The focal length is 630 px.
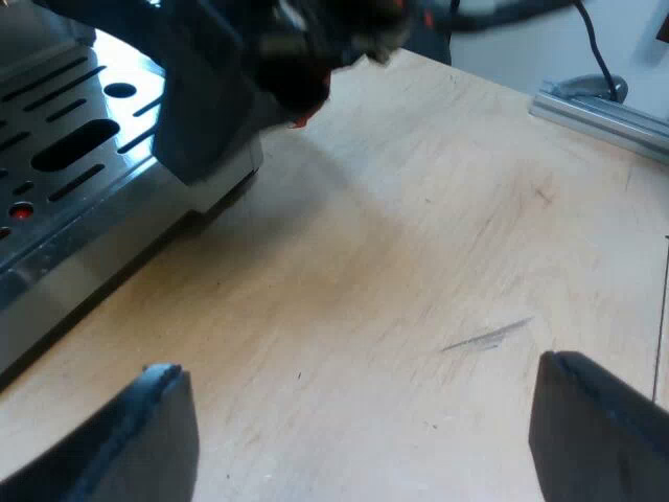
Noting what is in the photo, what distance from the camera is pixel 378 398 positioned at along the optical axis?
1.055 feet

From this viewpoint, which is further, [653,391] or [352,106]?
[352,106]

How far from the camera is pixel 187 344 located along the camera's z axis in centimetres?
32.5

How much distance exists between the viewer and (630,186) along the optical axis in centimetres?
51.1

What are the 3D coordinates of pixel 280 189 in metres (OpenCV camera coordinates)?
(-0.043, -0.052, 0.430)

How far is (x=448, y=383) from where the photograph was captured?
337mm

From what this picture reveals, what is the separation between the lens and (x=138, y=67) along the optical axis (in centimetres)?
40.0

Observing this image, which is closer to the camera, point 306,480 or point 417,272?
point 306,480

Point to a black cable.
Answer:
(596, 48)

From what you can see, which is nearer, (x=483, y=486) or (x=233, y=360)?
(x=483, y=486)

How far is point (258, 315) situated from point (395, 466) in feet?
0.360

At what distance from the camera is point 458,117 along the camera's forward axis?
54.3 centimetres

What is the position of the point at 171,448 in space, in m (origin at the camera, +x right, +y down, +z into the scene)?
(-0.029, 0.031, 0.109)

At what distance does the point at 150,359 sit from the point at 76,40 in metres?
0.226

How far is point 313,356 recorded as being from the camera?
1.096ft

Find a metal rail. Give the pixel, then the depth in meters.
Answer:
(601, 110), 0.558 meters

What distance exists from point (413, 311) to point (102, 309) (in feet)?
0.560

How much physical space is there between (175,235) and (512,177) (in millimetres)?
262

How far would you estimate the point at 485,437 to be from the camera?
1.038 feet
